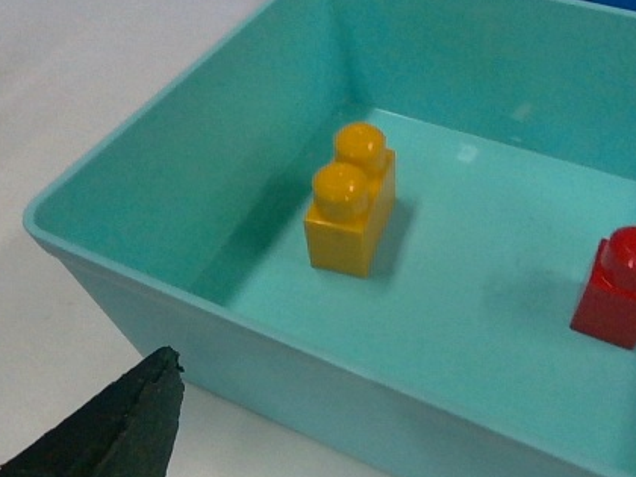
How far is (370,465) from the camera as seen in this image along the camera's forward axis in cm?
25.2

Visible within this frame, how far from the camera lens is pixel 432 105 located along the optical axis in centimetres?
37.8

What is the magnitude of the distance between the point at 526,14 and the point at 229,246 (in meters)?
0.199

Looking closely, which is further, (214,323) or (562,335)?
(562,335)

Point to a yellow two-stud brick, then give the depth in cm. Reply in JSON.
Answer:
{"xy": [352, 200], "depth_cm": 27.7}

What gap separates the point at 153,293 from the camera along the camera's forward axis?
0.199 metres

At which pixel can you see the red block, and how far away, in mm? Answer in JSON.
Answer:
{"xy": [620, 286], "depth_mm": 250}

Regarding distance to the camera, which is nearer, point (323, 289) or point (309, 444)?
point (309, 444)

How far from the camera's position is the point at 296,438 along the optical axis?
26.3 cm

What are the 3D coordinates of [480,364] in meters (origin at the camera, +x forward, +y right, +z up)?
(0.275, 0.075, -0.058)

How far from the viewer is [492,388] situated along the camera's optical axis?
267 millimetres

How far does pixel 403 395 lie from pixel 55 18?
1.603ft

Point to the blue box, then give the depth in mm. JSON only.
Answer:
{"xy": [383, 382], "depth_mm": 164}

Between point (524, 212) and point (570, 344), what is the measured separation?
85 millimetres

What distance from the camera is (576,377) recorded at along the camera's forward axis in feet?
0.870

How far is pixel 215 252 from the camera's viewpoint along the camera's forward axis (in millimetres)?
327

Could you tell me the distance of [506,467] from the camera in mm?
171

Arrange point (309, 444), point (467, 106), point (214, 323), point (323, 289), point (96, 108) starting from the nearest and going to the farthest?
point (214, 323) → point (309, 444) → point (323, 289) → point (467, 106) → point (96, 108)

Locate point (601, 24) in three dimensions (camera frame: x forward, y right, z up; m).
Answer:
(0.295, 0.144, 0.109)

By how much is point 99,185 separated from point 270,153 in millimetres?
119
